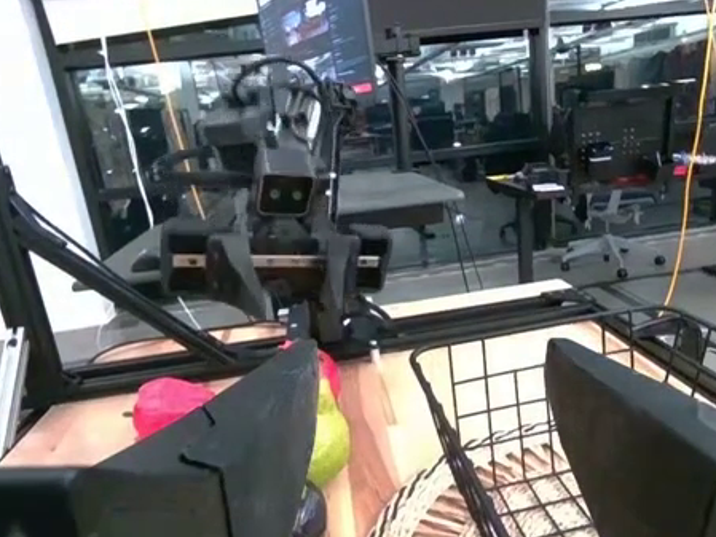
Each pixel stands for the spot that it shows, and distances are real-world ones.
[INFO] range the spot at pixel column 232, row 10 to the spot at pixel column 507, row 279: 2.49 m
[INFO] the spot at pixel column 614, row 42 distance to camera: 3.51 m
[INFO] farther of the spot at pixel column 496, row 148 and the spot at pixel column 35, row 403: The spot at pixel column 496, row 148
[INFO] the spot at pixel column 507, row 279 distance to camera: 3.27 m
